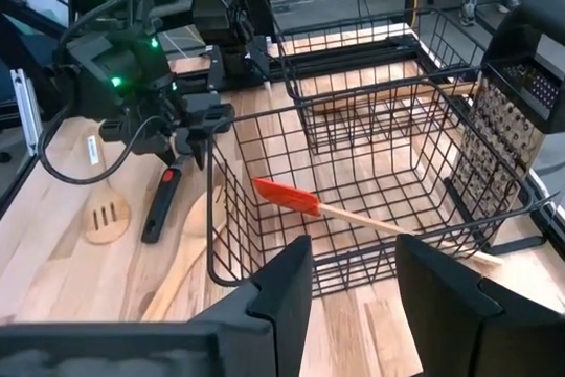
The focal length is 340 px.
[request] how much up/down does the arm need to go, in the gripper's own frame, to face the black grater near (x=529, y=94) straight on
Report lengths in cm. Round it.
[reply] 3 cm up
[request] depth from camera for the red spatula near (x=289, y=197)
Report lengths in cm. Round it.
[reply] 42 cm
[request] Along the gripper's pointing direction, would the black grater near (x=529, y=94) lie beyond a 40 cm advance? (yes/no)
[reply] No
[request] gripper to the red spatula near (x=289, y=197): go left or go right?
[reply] Left
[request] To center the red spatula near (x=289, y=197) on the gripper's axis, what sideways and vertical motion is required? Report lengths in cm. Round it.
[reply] 6 cm left, 10 cm down
